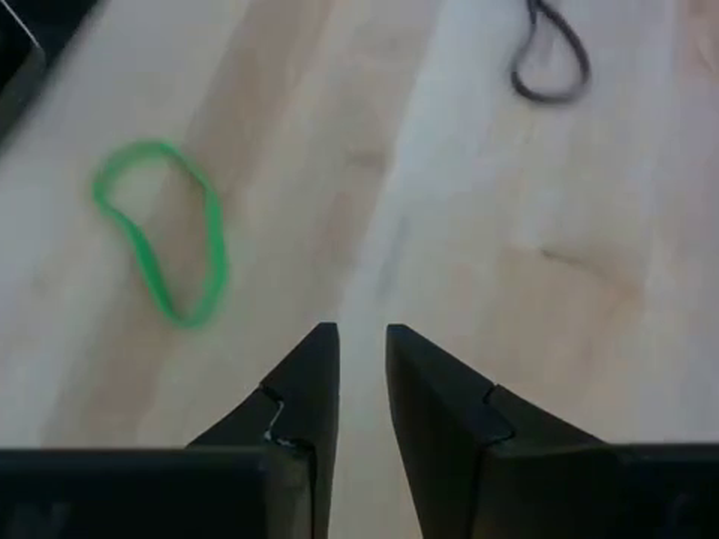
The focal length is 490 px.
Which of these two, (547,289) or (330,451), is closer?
(330,451)

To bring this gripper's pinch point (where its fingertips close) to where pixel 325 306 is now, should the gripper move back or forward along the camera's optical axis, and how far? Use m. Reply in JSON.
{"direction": "forward", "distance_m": 0.044}

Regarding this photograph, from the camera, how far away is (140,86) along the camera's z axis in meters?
0.183

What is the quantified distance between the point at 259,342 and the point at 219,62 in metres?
0.114

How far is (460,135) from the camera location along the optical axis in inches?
7.04

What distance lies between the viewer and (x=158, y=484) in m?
0.033

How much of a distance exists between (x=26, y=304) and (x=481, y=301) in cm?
14.6

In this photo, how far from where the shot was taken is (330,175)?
17.1 cm

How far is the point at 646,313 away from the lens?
15.6 cm

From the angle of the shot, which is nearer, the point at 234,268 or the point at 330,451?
the point at 330,451

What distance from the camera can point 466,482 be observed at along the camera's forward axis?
0.065m

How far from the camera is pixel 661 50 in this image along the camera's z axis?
0.196 meters

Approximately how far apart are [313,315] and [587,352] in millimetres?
83

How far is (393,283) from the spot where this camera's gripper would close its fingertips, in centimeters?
5.0

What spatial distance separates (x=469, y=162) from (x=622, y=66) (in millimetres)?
76

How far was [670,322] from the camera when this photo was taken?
0.508 feet

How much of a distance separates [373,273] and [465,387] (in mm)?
84

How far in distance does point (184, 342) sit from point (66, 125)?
0.327 feet

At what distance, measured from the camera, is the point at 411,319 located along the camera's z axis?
15.3cm

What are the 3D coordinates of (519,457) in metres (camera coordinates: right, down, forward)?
(0.017, 0.020, 0.053)

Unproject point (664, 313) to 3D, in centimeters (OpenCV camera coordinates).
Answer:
(9.4, 1.4, 15.6)

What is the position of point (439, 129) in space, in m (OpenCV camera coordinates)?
(0.029, -0.051, 0.179)

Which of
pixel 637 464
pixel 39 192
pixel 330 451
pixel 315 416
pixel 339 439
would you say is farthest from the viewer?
pixel 39 192

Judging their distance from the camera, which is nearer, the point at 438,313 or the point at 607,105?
the point at 438,313

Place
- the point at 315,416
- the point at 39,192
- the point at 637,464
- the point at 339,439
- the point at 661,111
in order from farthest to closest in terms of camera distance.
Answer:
the point at 661,111 > the point at 39,192 > the point at 339,439 > the point at 315,416 > the point at 637,464

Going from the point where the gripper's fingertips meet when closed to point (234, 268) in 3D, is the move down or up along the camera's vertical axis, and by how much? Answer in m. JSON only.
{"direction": "up", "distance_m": 0.018}

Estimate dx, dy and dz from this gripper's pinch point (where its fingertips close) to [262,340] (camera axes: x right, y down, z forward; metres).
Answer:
(-0.033, 0.004, 0.039)
